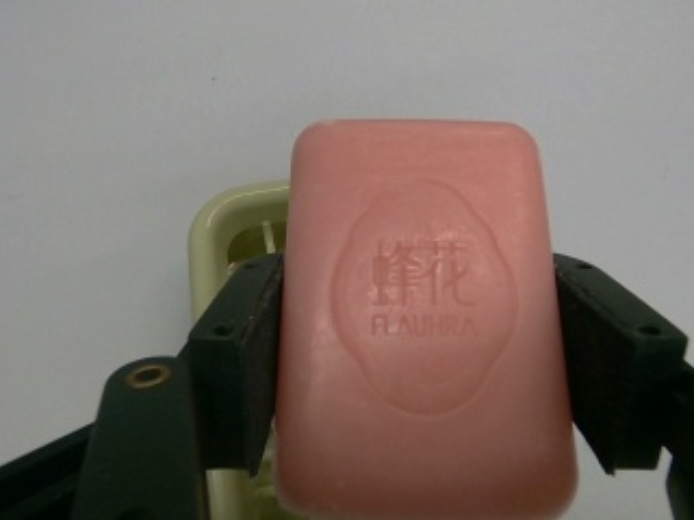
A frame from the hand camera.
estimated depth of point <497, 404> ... 7.5 centimeters
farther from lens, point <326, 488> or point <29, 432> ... point <29, 432>
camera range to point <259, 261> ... 9.3 centimeters
